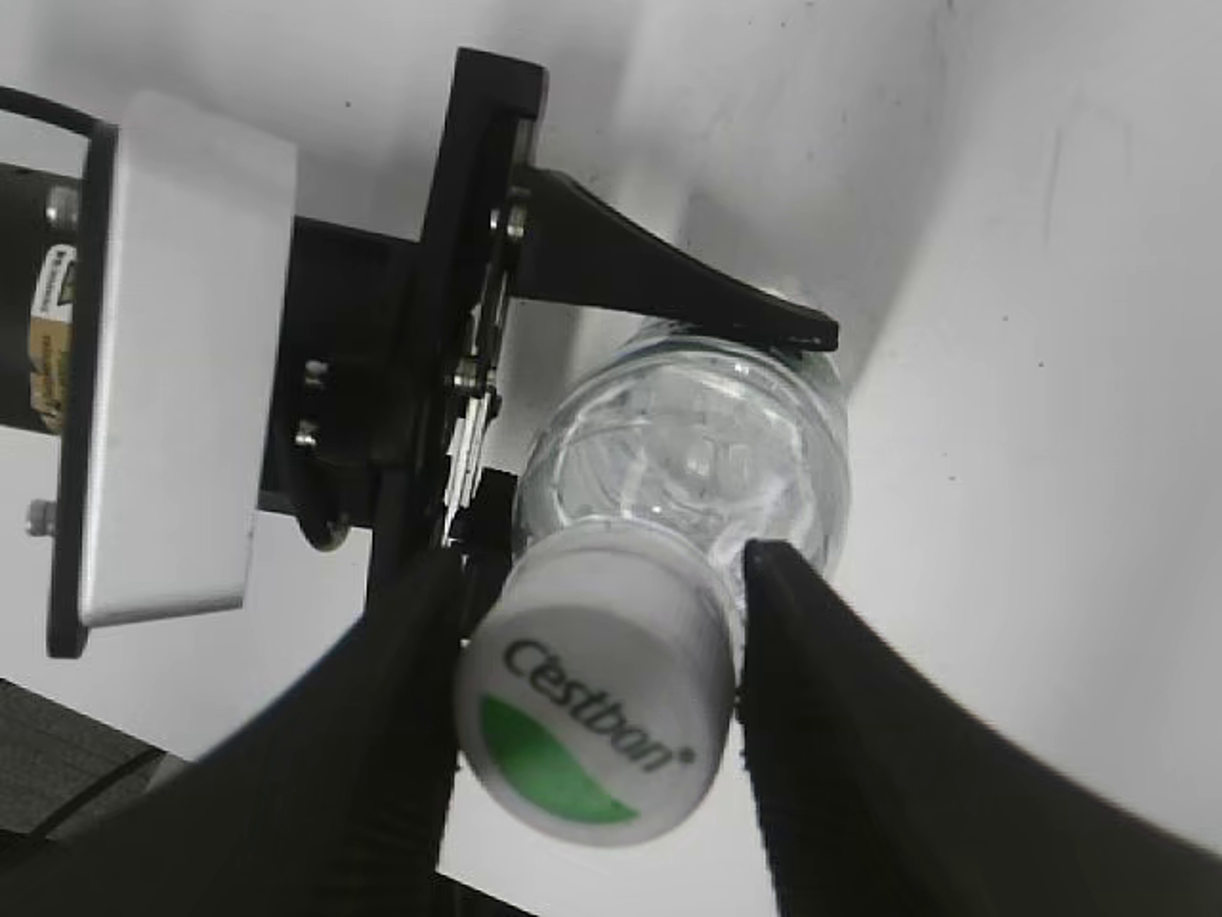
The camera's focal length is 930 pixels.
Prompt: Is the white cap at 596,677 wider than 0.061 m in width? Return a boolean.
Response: false

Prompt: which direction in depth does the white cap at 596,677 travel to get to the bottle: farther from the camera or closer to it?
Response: farther

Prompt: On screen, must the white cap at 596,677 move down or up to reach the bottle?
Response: up

